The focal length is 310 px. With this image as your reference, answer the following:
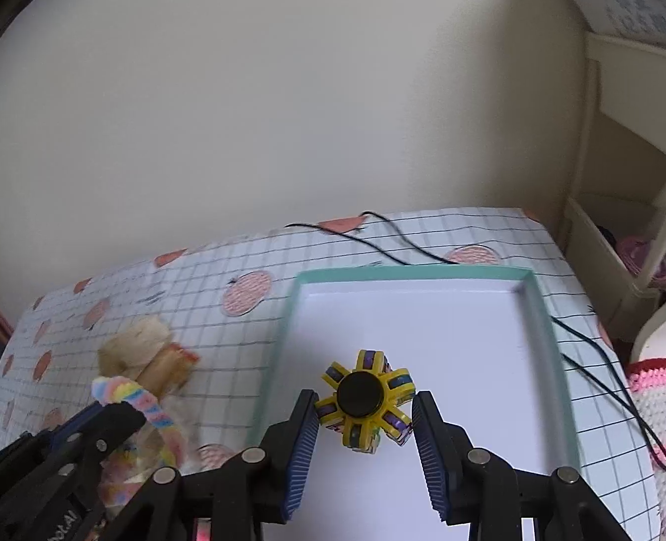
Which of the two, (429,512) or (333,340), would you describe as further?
(333,340)

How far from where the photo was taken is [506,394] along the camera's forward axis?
0.194 metres

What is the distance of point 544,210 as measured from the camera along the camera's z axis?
408 mm

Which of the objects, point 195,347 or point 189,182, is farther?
point 189,182

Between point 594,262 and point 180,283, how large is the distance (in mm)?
587

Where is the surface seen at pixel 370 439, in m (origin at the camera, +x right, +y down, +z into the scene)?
(0.012, 0.058, 0.093)

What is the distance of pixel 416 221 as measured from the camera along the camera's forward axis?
38.4 centimetres

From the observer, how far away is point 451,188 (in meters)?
0.415

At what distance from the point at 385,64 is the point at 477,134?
153mm

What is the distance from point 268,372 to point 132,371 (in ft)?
0.538

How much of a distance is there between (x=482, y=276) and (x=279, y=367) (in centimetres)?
20.7

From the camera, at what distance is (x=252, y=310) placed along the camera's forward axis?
32.6 cm

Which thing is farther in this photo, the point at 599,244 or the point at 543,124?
the point at 543,124

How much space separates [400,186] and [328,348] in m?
0.268

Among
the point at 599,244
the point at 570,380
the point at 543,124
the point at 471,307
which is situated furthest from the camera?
the point at 543,124

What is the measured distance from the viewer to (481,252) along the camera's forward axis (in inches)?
12.65

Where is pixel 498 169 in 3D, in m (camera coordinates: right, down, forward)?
(0.232, -0.156, 0.382)

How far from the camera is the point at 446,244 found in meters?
0.343

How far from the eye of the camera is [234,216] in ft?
1.548

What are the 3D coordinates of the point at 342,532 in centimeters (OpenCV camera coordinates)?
(0.2, 17.0, 14.7)

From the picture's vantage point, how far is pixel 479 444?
0.172 meters

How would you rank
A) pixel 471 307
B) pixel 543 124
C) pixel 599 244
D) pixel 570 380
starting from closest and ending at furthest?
pixel 570 380, pixel 471 307, pixel 599 244, pixel 543 124

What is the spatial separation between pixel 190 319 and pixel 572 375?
40.6 cm
